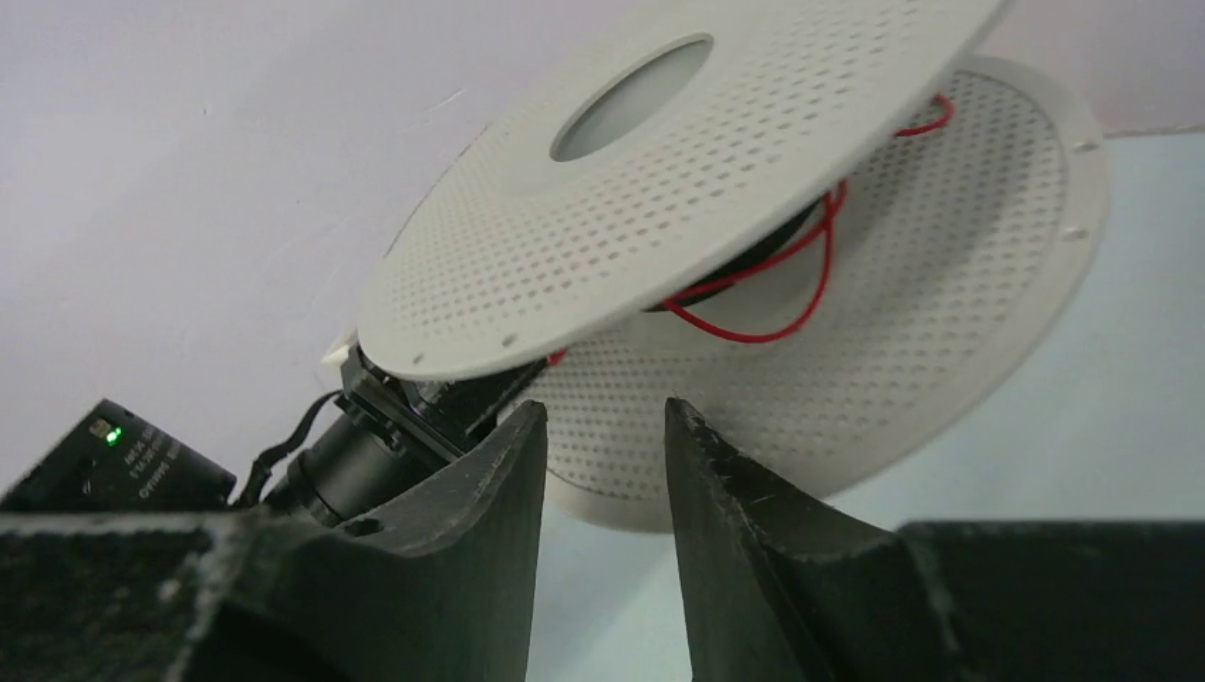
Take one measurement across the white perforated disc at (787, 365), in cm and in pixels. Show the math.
True span ≈ 15.3 cm
Endpoints: (580, 515), (1100, 140)
Span in the image = √((1100 − 580)² + (515 − 140)²) = 641 px
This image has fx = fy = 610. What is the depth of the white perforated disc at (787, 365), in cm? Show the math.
Distance from the camera = focal length × true span / span in the image = 610 × 15.3 / 641 = 14.6 cm
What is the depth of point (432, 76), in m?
0.581
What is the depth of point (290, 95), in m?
0.527
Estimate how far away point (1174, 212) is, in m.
0.426
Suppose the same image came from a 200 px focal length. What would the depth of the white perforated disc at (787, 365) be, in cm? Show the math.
Distance from the camera = focal length × true span / span in the image = 200 × 15.3 / 641 = 4.8 cm
